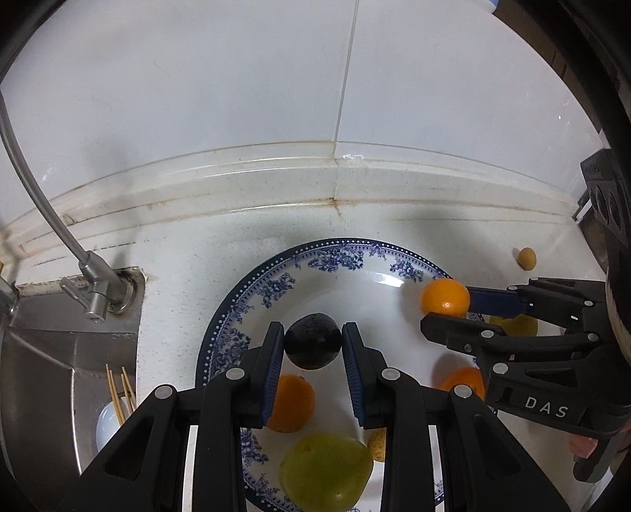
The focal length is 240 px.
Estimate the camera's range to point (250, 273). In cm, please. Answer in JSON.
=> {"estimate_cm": 16.8}
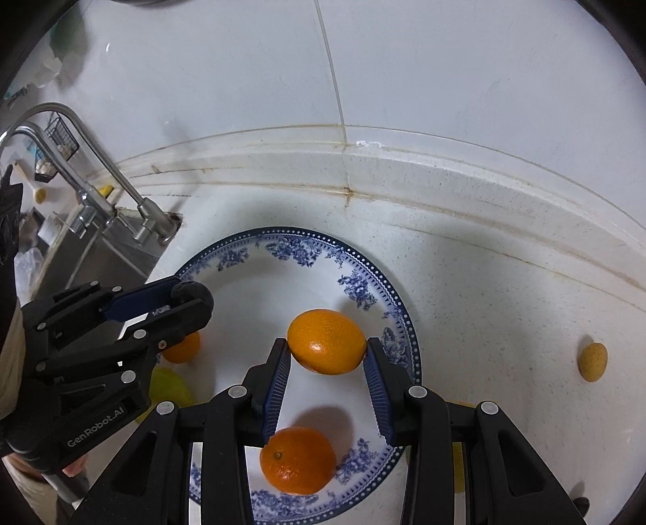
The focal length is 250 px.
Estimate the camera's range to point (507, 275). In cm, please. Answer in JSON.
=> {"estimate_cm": 15.1}
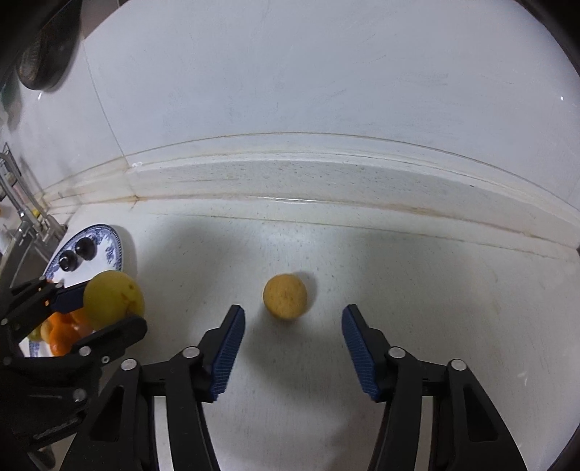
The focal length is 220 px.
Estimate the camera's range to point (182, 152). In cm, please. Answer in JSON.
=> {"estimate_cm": 19.7}
